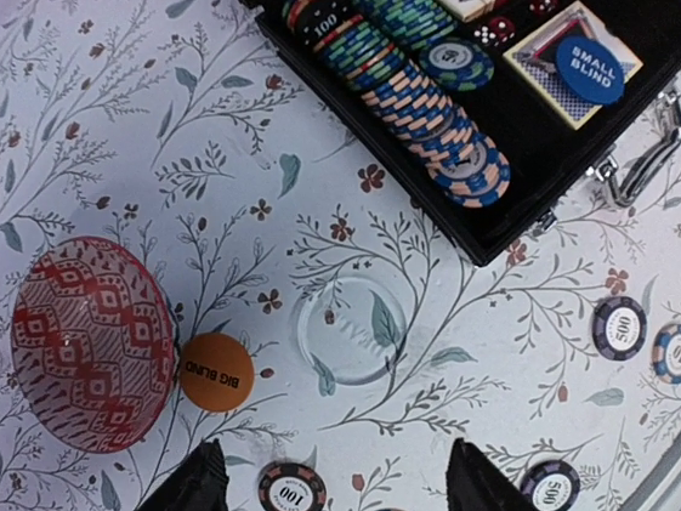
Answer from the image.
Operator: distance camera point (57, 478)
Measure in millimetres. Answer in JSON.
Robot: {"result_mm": 231}
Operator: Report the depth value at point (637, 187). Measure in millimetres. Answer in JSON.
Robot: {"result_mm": 219}
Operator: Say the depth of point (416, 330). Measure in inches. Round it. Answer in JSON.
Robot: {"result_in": 9}
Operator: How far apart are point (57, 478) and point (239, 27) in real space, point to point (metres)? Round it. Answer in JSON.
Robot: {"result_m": 0.37}
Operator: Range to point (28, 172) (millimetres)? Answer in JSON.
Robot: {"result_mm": 265}
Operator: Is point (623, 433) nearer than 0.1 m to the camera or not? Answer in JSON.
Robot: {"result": false}
